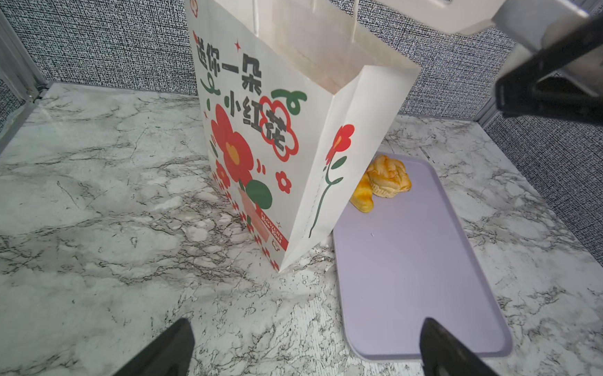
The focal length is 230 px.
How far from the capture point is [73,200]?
341 millimetres

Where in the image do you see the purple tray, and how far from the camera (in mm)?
[411,273], 376 mm

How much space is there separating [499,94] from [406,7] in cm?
6.5

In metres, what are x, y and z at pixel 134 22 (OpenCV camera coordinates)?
(-0.322, -0.297, 0.466)

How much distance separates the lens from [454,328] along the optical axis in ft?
1.102

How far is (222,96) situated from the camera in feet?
0.797

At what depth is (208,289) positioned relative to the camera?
0.306 m

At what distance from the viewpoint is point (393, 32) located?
0.564m

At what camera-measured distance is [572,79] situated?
10.5cm

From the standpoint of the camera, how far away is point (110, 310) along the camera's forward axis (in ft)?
0.892

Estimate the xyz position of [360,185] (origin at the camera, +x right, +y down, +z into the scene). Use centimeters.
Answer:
(10.9, -0.3, 42.3)

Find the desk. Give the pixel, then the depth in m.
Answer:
(87, 201), 0.344 m

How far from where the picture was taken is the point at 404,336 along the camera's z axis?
316 millimetres

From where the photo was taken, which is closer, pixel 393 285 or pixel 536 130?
pixel 393 285

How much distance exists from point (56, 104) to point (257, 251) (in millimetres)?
462

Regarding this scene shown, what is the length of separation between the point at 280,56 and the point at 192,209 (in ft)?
0.949

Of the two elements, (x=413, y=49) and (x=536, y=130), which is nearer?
(x=413, y=49)

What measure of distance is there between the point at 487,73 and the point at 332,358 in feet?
2.696

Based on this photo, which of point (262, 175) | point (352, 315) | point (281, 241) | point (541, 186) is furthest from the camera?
point (541, 186)
